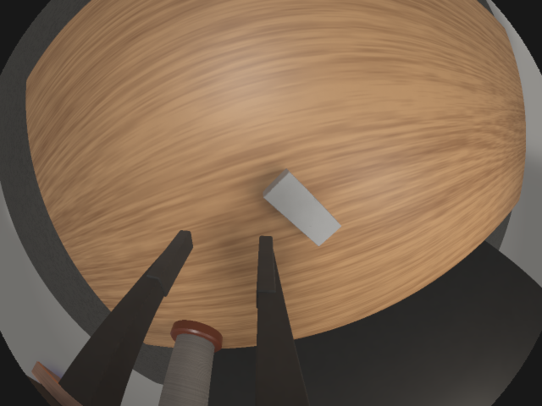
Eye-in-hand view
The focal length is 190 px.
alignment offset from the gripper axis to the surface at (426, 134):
right: 20.7 centimeters, up: 7.3 centimeters
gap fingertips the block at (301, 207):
8.1 centimeters
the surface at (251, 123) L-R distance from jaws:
right: 1.1 centimeters
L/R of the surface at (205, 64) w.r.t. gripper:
left
